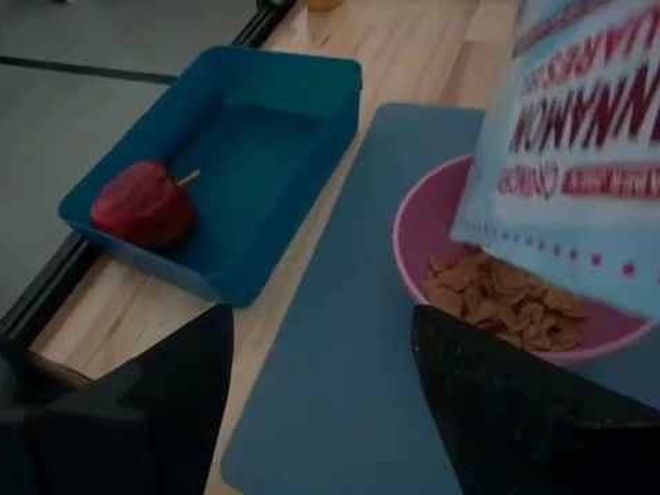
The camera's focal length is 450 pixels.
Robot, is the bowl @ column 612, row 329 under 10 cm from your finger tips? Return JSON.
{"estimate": false}
